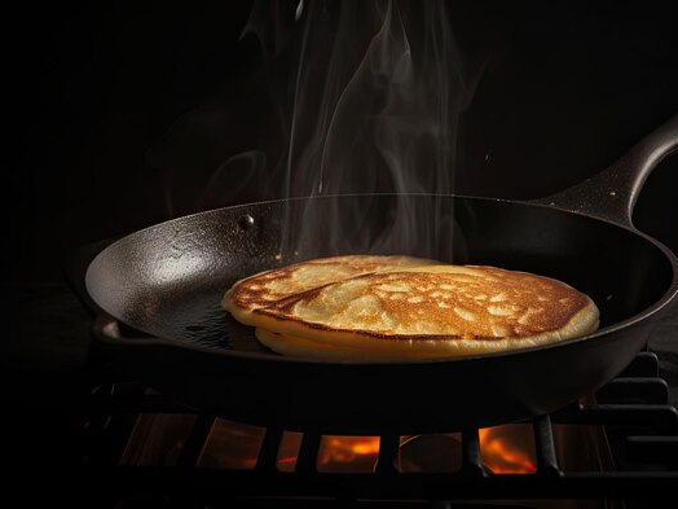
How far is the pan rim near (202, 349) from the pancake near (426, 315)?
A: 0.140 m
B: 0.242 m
A: 0.140 m
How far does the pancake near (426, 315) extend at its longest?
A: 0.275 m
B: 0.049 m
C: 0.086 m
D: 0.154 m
D: 0.154 m
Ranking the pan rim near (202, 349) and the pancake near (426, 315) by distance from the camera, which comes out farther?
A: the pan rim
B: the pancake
B: the pancake
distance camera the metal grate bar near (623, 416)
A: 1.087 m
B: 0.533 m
B: 0.533 m
